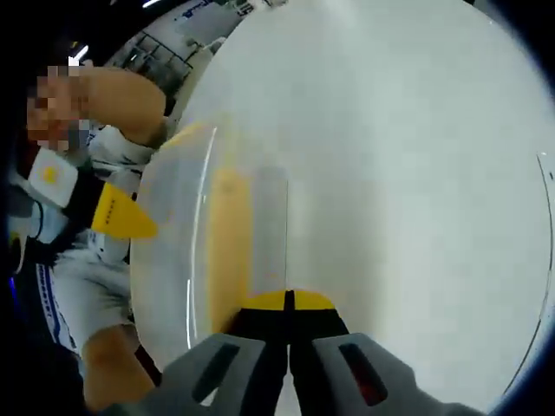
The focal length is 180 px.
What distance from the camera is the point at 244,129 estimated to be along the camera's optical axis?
20.7 centimetres

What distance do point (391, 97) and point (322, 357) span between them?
7.83 inches

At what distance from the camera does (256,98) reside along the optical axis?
0.216 meters

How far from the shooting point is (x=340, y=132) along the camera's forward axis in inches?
5.77

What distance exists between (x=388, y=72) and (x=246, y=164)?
0.194 metres

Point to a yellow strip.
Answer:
[230, 243]

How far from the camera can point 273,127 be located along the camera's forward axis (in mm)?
185

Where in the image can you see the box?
(208, 252)

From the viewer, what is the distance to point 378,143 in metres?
0.129

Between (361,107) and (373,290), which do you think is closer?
(373,290)

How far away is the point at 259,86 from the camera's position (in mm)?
223

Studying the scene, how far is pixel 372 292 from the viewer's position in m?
0.107

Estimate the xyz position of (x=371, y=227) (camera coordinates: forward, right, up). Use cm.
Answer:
(11.9, 5.9, -1.2)

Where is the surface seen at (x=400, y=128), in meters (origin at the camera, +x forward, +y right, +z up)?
(0.121, 0.095, 0.069)

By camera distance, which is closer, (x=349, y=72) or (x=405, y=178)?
(x=405, y=178)

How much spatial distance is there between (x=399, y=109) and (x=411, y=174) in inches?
2.61

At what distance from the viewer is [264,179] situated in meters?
0.171

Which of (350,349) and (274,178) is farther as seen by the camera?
(274,178)

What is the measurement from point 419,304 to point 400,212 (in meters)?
0.068
